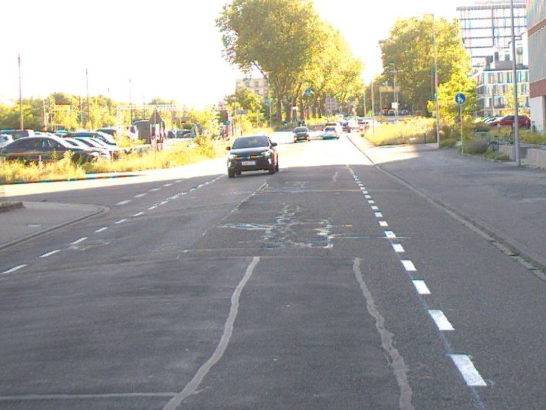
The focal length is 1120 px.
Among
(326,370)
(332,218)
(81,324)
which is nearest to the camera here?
(326,370)

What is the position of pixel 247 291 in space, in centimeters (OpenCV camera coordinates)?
(-23, 77, 1053)

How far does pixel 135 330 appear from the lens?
866 centimetres

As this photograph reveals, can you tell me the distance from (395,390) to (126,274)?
20.8 feet

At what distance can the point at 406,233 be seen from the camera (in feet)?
54.2

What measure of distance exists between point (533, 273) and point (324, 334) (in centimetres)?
424

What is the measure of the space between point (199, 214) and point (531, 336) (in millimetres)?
14270

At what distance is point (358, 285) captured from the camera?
35.5ft

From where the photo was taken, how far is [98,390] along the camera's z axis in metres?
6.83

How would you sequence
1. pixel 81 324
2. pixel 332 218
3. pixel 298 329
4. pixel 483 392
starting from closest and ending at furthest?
pixel 483 392 < pixel 298 329 < pixel 81 324 < pixel 332 218

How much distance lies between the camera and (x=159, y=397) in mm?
6699

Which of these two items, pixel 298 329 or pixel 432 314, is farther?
pixel 432 314

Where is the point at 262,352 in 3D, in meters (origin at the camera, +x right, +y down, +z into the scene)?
(-0.06, 0.96, 7.73)

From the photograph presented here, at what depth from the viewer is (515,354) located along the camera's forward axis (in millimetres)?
7677

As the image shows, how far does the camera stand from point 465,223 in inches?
716

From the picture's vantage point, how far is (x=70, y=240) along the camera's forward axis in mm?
19327

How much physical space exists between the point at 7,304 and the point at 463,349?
188 inches

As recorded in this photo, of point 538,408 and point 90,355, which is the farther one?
point 90,355

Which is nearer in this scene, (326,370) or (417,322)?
(326,370)

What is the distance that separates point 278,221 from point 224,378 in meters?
12.3

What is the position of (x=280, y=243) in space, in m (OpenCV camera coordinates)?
(0.10, 0.49, 15.42)

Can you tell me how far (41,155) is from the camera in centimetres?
5356

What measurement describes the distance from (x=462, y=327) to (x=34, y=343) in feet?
10.5
